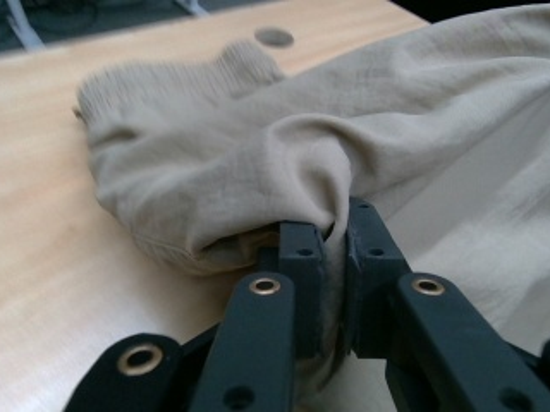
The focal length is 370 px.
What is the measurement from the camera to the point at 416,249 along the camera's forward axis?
13.0 centimetres

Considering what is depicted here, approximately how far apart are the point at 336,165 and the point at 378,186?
2.2cm

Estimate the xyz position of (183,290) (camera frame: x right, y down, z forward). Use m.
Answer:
(-0.058, 0.054, 0.238)

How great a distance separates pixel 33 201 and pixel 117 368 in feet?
0.85

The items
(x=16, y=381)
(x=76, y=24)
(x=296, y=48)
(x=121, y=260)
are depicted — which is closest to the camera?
(x=16, y=381)

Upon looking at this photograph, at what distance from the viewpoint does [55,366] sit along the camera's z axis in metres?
0.20

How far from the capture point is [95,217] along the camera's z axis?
0.27m

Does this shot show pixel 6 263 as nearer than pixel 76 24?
Yes

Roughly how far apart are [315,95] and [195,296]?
0.14 metres

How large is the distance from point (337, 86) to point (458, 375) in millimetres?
142

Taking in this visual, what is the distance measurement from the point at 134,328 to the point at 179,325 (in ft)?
0.08

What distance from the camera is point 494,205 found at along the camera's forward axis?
0.15m

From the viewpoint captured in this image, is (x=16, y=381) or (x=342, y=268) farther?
(x=16, y=381)

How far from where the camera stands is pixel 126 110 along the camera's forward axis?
26.8 cm

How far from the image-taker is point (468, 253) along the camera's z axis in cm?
13.2

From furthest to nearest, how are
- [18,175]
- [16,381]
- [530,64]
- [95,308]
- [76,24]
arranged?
[76,24], [18,175], [95,308], [16,381], [530,64]

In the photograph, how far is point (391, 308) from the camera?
0.240 ft

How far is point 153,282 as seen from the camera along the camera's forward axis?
23.9cm

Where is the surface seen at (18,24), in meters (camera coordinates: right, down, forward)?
(-1.006, -0.711, 1.487)

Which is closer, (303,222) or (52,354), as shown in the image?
(303,222)

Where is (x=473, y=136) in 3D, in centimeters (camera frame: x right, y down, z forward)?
(6.8, -2.4, 12.6)

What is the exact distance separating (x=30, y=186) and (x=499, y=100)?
0.30 meters

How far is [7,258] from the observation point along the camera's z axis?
238 millimetres
